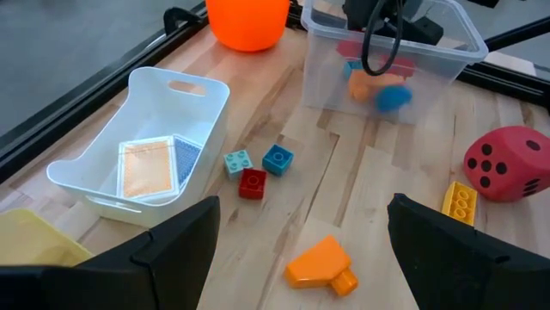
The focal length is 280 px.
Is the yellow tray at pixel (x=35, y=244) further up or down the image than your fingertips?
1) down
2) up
1) down
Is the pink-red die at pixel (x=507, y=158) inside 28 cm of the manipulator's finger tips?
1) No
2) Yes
1) No
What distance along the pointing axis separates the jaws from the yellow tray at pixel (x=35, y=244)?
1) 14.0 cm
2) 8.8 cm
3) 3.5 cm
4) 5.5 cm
1) 14.0 cm
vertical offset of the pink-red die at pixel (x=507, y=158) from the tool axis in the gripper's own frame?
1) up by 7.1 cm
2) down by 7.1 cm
2) down by 7.1 cm
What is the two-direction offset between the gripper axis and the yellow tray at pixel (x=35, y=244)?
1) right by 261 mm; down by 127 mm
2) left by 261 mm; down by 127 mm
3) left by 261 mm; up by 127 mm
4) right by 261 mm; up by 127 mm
2) left by 261 mm; down by 127 mm
